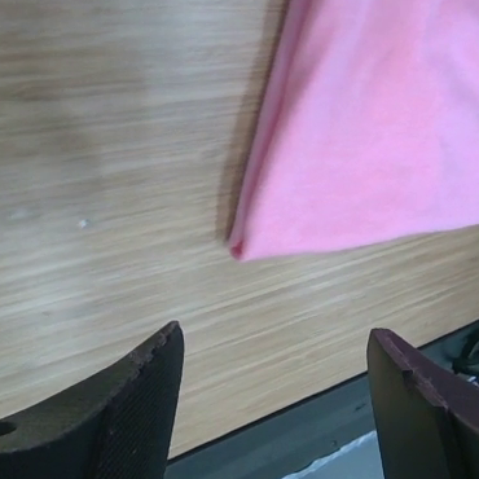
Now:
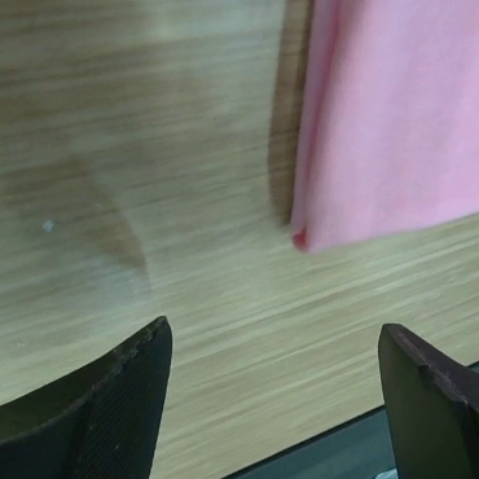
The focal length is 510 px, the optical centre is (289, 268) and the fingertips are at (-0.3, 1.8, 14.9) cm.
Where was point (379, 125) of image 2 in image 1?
[304, 169]
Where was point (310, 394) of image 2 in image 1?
[259, 376]
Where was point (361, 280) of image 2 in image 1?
[298, 279]
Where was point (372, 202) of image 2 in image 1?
[291, 228]
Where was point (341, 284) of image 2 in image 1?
[282, 282]
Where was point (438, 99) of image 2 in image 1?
[343, 161]
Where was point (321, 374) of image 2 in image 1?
[269, 359]
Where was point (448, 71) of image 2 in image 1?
[352, 140]
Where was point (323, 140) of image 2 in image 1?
[262, 175]
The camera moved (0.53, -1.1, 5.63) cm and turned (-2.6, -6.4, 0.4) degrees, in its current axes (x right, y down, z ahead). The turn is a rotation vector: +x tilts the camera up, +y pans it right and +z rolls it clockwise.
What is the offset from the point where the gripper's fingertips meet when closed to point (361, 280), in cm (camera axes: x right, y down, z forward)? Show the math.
Match in image 1: (298, 279)
Lens distortion: small
Corrected for the turn = (298, 279) rotated by (2.6, 6.4, -0.4) degrees = (355, 256)
Parallax in y = 256 - 280 = -24 px
Pixels from centre = 256 - 268 = -12 px
Depth = (focal length · move down - pixels from centre · move ahead) / parallax = (510 · (-1.1) - (-12) · 5.63) / (-24) = (-561 - (-67.56)) / (-24) = -493.44 / (-24) = 20.6 cm
Right of the camera = (x - centre x) · depth / focal length = (361 - 289) · 20.6 / 510 = 2.9 cm
Down from the camera = (y - centre y) · depth / focal length = (280 - 268) · 20.6 / 510 = 0.5 cm
Offset = (right, down, depth) - fingertips = (2.9, 0.5, 20.6) - (-0.3, 1.8, 14.9) = (3.2, -1.3, 5.7) cm
Is that point where the fingertips would close? no
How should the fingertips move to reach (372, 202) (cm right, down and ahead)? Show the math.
Match in image 1: (291, 228)
Lens distortion: too large to triangulate
Depth ≈ 15.4 cm
Right of the camera = (x - centre x) · depth / focal length = (372 - 289) · 15.4 / 510 = 2.5 cm
Down from the camera = (y - centre y) · depth / focal length = (202 - 268) · 15.4 / 510 = -2.0 cm
Offset = (right, down, depth) - fingertips = (2.5, -2.0, 15.4) - (-0.3, 1.8, 14.9) = (2.8, -3.8, 0.5) cm
Is that point where the fingertips would close? no
